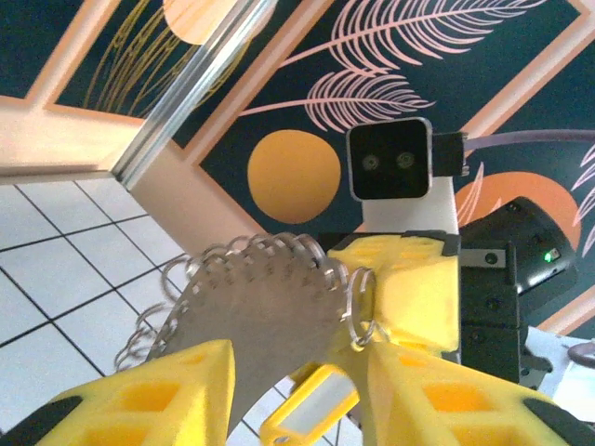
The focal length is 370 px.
Right now, the tile seen at 59,279 is 44 cm from the gripper tips.
